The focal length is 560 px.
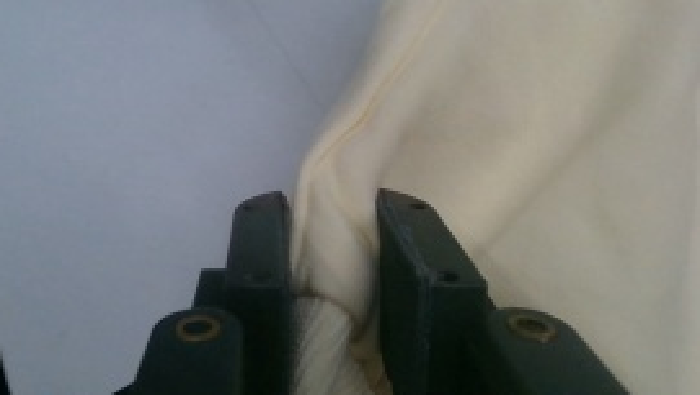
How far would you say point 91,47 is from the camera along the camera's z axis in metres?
0.181

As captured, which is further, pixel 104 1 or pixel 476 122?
pixel 104 1

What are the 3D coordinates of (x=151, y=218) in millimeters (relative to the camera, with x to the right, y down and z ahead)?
(-57, 6, 156)

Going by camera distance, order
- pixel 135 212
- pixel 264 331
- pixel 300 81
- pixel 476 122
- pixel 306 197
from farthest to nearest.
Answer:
1. pixel 300 81
2. pixel 135 212
3. pixel 476 122
4. pixel 306 197
5. pixel 264 331

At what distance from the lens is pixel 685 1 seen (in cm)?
14.3

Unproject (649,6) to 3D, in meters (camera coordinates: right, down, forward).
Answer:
(0.070, -0.045, 0.142)

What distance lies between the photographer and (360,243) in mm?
93

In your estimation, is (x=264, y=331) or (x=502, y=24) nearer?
(x=264, y=331)

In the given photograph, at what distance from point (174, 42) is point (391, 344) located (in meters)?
0.139

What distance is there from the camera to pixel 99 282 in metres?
0.147

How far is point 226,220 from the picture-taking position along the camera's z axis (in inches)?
6.13

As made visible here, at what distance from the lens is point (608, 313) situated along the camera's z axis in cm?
10.3

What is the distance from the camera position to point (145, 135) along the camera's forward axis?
0.548 ft

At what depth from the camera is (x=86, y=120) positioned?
16.9 centimetres

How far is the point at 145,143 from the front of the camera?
0.166 metres

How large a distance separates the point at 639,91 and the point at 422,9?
0.050 m

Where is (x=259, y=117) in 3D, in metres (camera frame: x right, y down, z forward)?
(-0.028, -0.024, 0.170)

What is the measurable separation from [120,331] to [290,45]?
103 mm

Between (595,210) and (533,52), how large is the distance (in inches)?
1.61

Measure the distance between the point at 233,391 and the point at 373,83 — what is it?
79 mm

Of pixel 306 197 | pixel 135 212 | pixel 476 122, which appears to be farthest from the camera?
pixel 135 212

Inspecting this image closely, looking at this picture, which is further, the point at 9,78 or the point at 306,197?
the point at 9,78

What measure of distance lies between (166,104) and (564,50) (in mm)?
112
